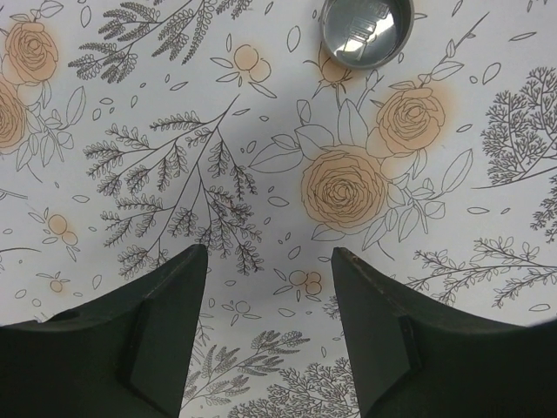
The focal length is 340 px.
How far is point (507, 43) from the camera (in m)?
0.128
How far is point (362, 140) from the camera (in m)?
0.149
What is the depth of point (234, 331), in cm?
19.5
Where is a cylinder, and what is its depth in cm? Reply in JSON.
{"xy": [365, 30], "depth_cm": 12.7}
